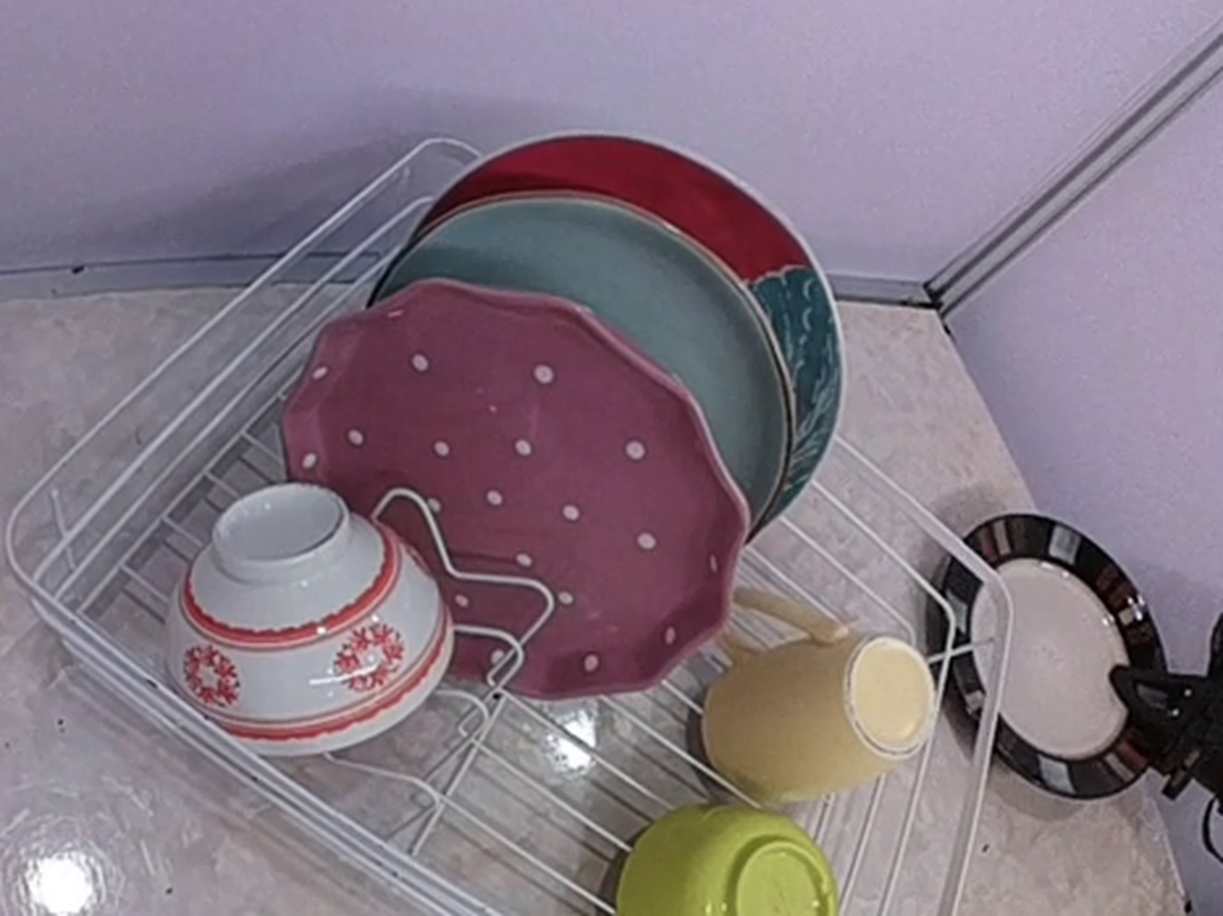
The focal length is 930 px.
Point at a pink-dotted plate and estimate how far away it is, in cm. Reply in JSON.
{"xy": [565, 468], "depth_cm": 35.2}
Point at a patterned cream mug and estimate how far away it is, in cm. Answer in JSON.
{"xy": [809, 717], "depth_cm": 39.1}
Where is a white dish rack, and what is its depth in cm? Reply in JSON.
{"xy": [502, 804], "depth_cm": 42.3}
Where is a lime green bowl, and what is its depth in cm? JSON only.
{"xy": [728, 893], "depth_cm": 36.7}
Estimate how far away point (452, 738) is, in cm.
42.8
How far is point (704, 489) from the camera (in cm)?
32.9
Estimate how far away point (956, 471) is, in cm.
70.0
